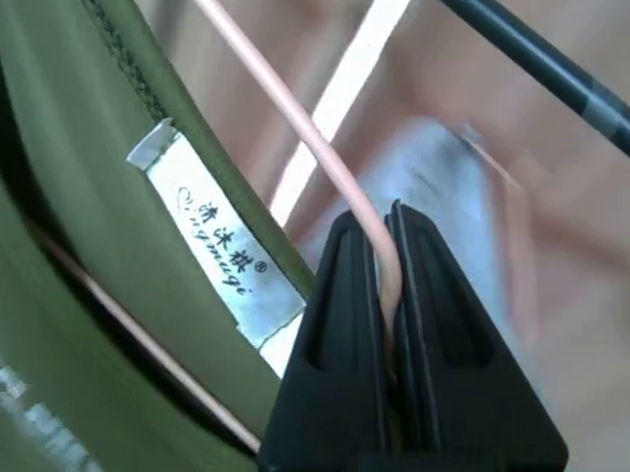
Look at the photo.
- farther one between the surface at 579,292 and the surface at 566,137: surface at 579,292
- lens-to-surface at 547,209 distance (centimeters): 51.1
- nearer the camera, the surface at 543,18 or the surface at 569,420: surface at 543,18
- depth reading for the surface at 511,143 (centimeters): 50.0
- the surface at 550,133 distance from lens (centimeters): 47.2
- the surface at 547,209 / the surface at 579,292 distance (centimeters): 11.7
